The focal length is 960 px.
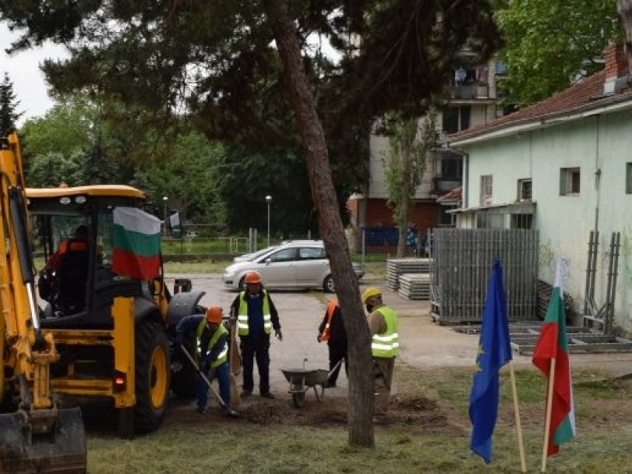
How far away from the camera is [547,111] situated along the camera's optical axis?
24.3m

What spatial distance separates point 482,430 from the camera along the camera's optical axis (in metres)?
8.77

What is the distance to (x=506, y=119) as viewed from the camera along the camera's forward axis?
1091 inches

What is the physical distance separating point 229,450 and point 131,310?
192cm

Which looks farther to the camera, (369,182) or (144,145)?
(369,182)

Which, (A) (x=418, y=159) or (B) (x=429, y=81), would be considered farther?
(A) (x=418, y=159)

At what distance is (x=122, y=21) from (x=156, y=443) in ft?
15.0

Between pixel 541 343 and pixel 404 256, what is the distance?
42450mm

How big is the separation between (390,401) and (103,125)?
17.9 ft

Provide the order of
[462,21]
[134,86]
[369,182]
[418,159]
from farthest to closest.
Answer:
[369,182], [418,159], [462,21], [134,86]

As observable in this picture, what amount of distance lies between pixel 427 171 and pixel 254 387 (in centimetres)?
4685

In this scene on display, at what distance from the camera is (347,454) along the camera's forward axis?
9181 millimetres

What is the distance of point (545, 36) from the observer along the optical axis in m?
35.1

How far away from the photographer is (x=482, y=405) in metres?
8.79

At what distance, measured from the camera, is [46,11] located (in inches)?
344

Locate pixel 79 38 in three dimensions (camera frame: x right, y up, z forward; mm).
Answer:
(-2183, 1828, 8877)

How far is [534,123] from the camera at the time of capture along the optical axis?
23859 millimetres

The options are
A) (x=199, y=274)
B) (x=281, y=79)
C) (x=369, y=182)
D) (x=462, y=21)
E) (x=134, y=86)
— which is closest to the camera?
(x=134, y=86)

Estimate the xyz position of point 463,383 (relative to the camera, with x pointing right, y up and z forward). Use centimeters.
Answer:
(230, -228, 1508)

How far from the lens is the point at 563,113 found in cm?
2183

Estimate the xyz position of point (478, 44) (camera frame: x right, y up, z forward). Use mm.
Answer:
(2161, 2549, 12795)

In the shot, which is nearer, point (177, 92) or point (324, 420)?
point (177, 92)

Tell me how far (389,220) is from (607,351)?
43114 millimetres
